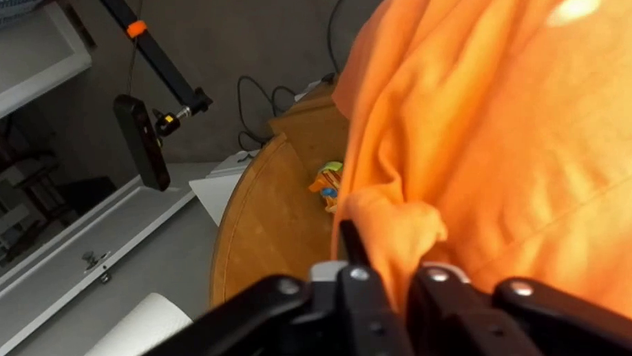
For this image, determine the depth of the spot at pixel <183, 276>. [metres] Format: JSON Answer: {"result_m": 2.11}
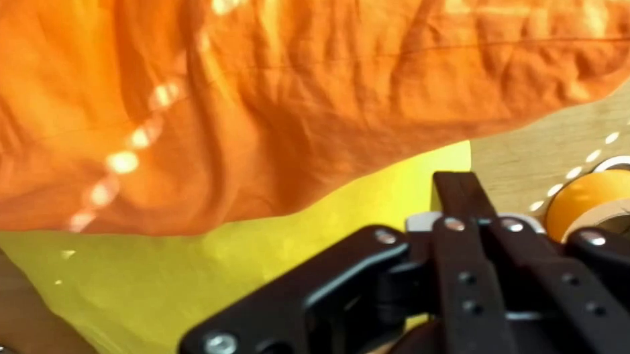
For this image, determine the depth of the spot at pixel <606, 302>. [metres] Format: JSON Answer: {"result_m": 0.09}
